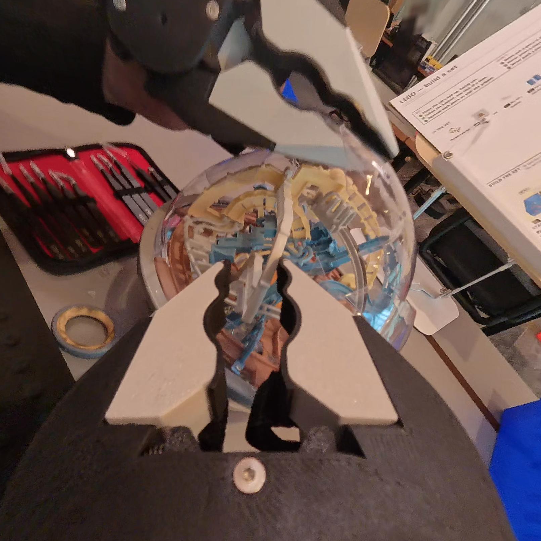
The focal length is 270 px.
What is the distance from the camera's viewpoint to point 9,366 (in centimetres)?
17.0

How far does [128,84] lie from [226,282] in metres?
0.15

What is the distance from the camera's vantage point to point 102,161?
336mm

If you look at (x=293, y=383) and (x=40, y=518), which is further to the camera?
(x=293, y=383)

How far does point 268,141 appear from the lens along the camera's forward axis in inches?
5.89

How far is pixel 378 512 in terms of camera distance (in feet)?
0.14

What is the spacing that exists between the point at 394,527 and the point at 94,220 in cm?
33.1

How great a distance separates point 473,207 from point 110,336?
478 mm

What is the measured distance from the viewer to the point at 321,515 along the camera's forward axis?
1.67 inches

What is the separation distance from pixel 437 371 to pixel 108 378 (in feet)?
1.54

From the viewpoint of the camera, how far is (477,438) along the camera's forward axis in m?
0.37

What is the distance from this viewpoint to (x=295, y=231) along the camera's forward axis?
162 mm

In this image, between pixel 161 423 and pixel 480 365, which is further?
pixel 480 365

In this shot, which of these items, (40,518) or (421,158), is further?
(421,158)

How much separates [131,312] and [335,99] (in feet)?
0.77

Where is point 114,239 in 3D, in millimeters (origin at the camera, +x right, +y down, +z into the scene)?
(-167, -32, 278)

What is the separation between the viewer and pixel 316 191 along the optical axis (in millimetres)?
170

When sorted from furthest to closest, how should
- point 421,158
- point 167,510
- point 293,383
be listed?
1. point 421,158
2. point 293,383
3. point 167,510

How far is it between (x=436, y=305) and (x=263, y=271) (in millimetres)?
485

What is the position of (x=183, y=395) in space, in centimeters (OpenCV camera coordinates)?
(-2.2, 3.1, 6.4)

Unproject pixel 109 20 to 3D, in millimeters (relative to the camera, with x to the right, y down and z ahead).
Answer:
(-77, -117, 131)

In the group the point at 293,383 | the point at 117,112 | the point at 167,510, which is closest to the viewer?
the point at 167,510

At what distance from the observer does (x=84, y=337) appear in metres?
0.22
